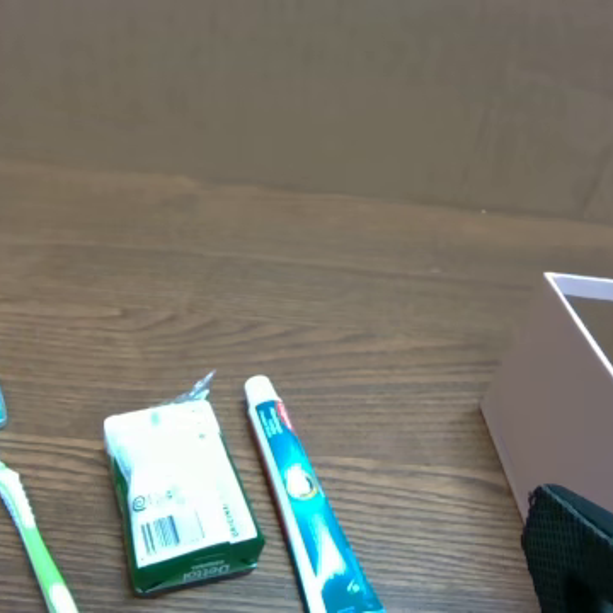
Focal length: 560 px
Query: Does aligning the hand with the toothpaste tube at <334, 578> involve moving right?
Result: yes
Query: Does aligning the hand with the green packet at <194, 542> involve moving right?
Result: no
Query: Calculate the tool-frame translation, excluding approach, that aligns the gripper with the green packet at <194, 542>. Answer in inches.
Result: left: 1.0 inches, down: 4.5 inches
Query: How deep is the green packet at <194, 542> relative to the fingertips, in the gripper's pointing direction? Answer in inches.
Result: about 3.6 inches
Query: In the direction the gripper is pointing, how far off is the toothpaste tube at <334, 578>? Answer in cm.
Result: about 9.2 centimetres
